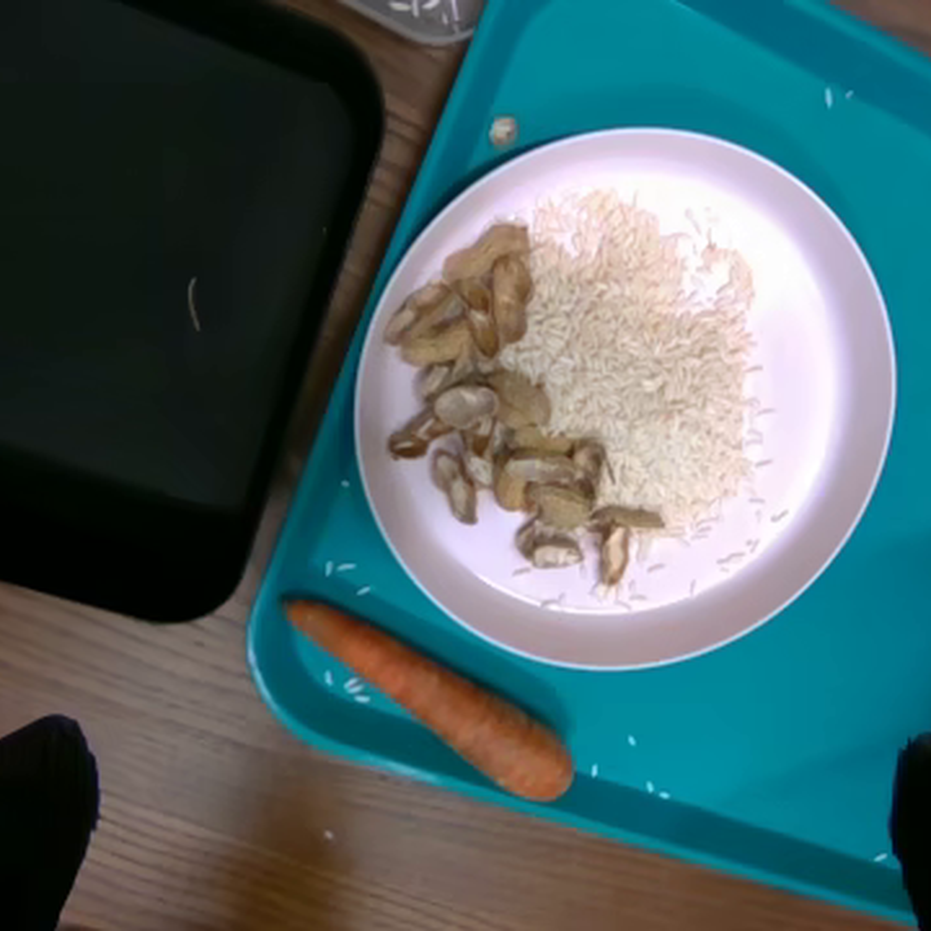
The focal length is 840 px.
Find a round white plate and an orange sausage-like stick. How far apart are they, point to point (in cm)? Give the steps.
Round white plate: at (709, 585), depth ≈ 32.2 cm
Orange sausage-like stick: at (508, 746), depth ≈ 30.9 cm
Gap in the image plane ≈ 9.6 cm
Depth gap = 32.2 − 30.9 = 1.3 cm
Distance = √(gap in the image plane² + depth gap²) = √(9.6² + 1.3²) = 9.7 cm
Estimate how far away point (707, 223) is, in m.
0.285
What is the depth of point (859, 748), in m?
0.357
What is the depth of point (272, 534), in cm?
30.3
